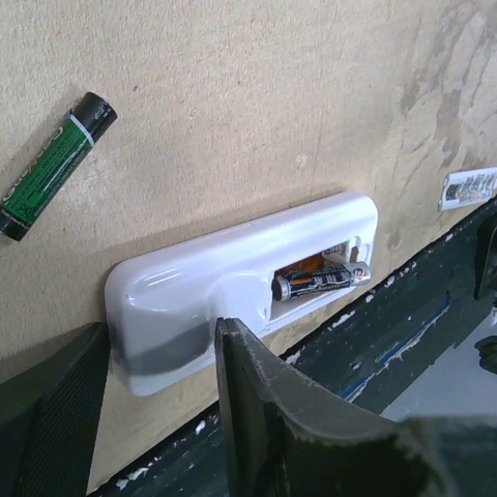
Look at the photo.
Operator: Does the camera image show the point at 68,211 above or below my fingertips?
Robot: Above.
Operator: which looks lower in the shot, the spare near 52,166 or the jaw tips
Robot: The jaw tips.
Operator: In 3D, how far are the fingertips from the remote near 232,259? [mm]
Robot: 32 mm.
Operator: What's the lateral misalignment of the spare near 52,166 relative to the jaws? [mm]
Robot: Left 27 mm.
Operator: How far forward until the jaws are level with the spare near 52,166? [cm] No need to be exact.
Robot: 1 cm.
